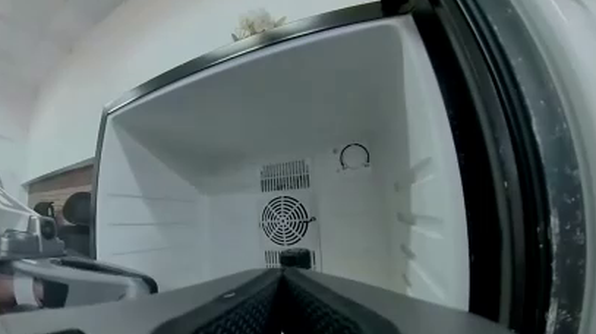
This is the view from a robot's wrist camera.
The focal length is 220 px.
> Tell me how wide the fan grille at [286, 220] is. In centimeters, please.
Approx. 8.2 cm.
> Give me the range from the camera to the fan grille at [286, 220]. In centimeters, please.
Approx. 36.2 cm.
